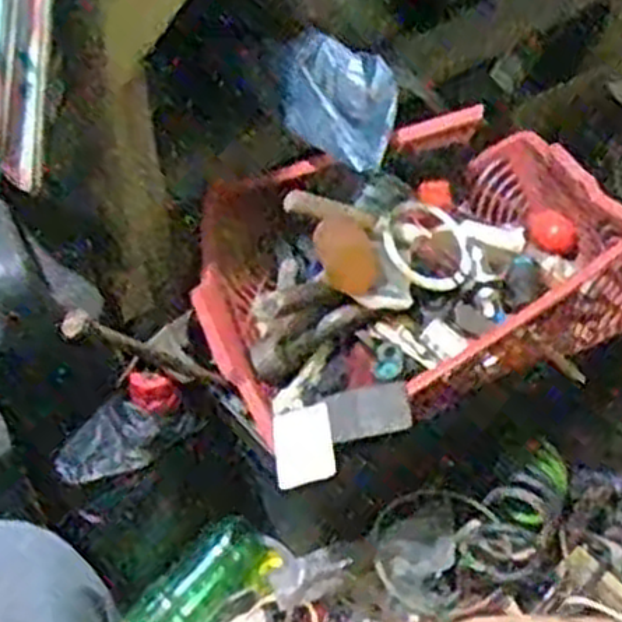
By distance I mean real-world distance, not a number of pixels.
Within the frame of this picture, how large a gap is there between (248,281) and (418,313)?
0.498 feet

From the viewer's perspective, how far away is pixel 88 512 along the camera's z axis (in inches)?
31.37

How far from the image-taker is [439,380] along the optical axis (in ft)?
2.393

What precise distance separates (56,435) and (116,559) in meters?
0.123

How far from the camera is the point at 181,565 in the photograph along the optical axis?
0.850 meters

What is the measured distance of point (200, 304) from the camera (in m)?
0.812

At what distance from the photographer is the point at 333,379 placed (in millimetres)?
746

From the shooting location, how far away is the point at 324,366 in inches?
30.15

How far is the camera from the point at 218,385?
2.600ft

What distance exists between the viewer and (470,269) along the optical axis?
790 mm

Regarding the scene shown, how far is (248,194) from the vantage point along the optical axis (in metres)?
0.822

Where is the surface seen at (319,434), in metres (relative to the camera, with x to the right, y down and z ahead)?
(0.007, 0.087, 0.721)

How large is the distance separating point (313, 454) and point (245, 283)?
18.6 cm

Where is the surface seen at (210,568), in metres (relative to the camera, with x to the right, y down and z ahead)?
(-0.083, 0.214, 0.858)

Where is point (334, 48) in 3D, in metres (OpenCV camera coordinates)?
(0.018, -0.195, 0.744)
